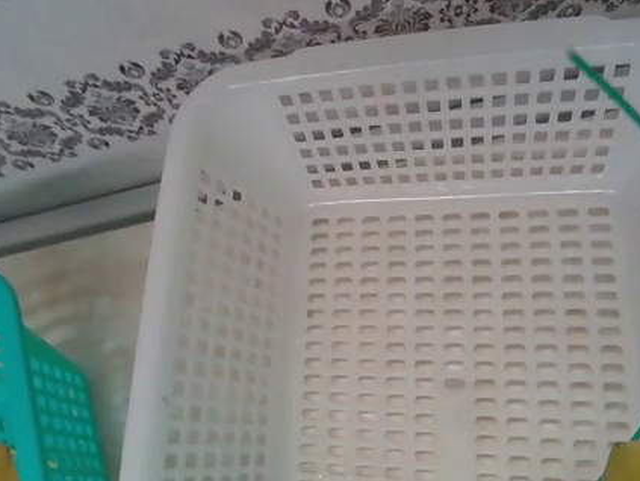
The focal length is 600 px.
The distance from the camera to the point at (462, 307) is 33.1 centimetres.
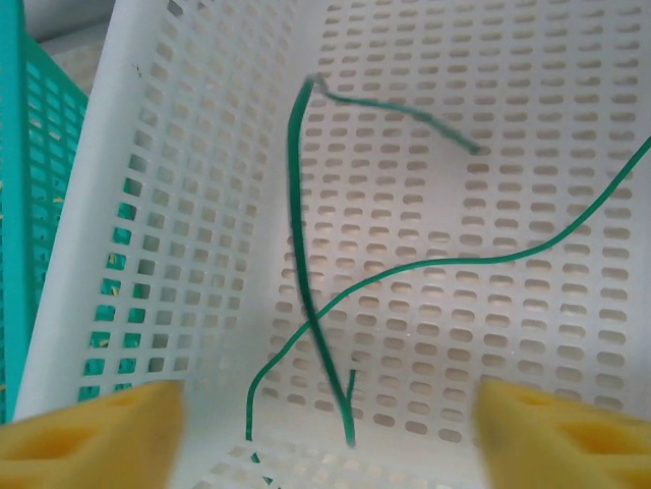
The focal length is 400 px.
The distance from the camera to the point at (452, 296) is 20.0 centimetres.
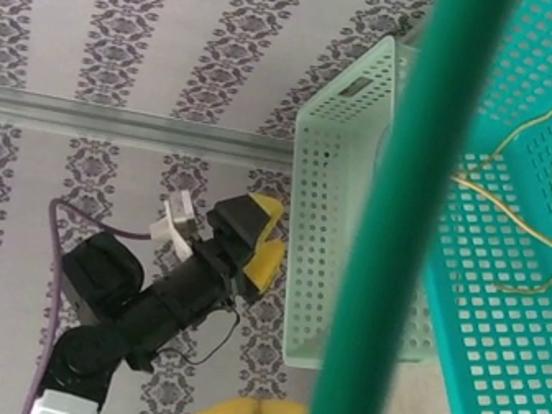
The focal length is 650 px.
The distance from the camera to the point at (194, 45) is 75.9 centimetres.
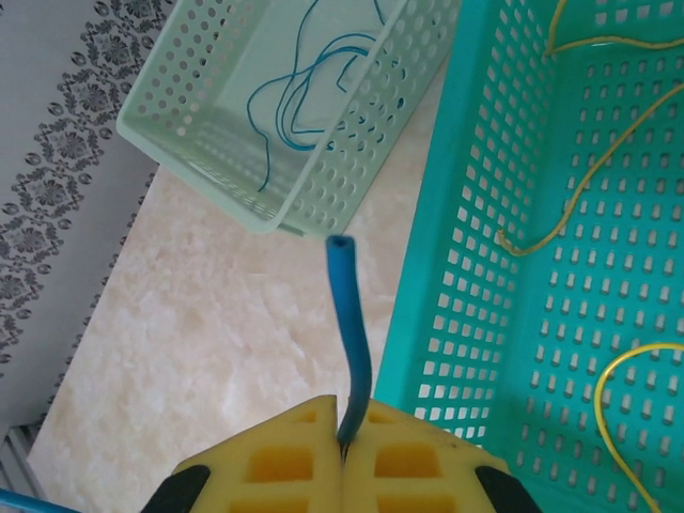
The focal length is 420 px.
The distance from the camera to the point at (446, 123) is 19.4 centimetres.
